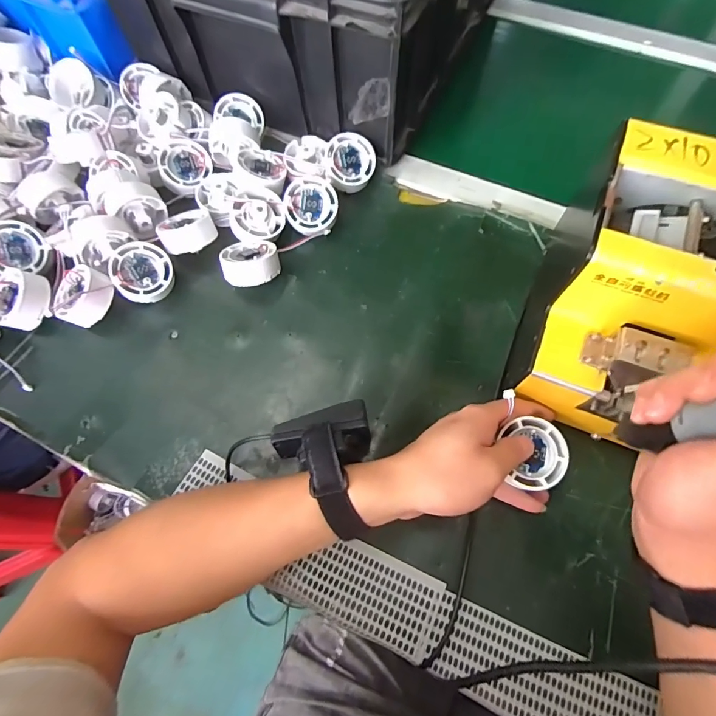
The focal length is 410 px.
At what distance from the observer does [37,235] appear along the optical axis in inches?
16.06

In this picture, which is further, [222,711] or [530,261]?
[222,711]

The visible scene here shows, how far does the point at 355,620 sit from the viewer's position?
30.7 cm

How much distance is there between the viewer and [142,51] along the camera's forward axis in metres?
0.481

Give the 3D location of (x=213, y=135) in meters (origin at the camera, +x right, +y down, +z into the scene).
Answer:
(-0.158, -0.243, 0.450)

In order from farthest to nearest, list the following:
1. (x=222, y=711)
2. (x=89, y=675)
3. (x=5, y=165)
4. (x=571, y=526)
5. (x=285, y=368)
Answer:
1. (x=222, y=711)
2. (x=5, y=165)
3. (x=285, y=368)
4. (x=571, y=526)
5. (x=89, y=675)

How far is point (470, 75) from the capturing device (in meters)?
0.653

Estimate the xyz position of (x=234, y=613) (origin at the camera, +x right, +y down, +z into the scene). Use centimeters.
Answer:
(-29.1, 60.4, 97.0)

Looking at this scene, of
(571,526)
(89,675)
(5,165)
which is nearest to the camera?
(89,675)

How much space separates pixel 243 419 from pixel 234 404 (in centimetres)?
1.7

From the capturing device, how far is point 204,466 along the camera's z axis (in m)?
0.353

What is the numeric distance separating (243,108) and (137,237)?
0.191 m

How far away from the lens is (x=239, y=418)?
367 millimetres

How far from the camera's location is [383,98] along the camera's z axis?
401 millimetres

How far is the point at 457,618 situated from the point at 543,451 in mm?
138

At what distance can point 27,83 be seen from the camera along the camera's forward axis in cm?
46.6

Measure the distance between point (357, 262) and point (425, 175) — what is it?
0.442ft

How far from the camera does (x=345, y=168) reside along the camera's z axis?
17.35 inches

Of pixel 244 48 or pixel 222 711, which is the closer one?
pixel 244 48

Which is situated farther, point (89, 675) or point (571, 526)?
point (571, 526)

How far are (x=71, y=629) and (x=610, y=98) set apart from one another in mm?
1231

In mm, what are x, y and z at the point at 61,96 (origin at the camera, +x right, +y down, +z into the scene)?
(-345, -304, 478)

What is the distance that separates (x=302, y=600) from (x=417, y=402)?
0.595 feet
